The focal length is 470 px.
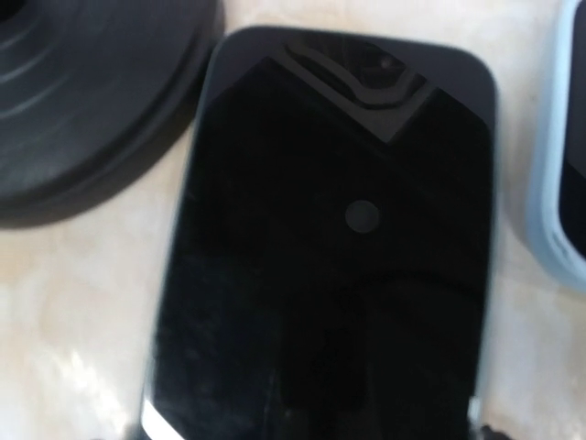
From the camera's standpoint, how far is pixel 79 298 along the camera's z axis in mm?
107

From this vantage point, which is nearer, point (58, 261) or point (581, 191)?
point (581, 191)

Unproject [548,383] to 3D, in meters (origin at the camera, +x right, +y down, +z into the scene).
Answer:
(0.060, 0.038, 0.096)

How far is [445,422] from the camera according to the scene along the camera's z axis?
0.09m

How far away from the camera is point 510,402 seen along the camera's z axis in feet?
0.31

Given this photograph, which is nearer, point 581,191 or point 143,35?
point 581,191

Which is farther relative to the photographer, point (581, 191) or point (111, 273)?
point (111, 273)

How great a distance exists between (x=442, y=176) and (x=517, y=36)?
55 millimetres

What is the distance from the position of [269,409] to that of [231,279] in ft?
0.09

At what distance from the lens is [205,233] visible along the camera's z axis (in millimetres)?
101

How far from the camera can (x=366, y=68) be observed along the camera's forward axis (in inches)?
4.21

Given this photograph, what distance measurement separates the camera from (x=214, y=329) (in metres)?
0.10

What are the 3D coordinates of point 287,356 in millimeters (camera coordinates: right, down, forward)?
(0, 28, 93)

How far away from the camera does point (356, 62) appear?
0.353 ft

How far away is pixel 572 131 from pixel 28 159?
121 mm

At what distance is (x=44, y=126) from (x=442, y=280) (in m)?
0.10

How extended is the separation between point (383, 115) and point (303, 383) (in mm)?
61

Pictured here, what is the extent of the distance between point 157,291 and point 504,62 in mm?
108

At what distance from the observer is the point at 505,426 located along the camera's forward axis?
9.5 centimetres

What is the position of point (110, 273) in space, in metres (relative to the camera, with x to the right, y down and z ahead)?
(-0.043, 0.013, 0.108)

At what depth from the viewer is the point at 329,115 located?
10.5 cm
